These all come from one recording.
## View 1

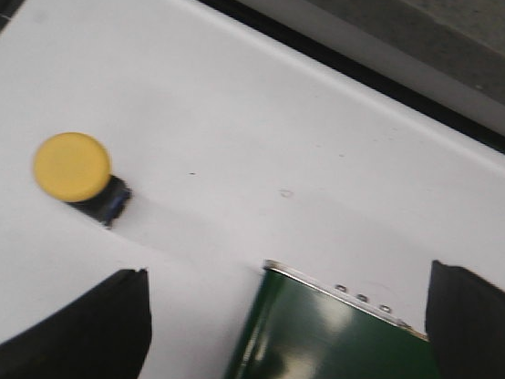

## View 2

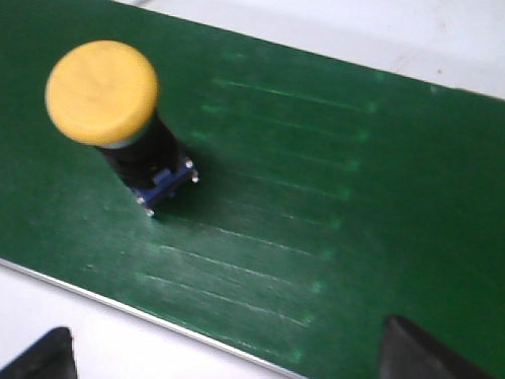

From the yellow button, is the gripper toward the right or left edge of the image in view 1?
Right
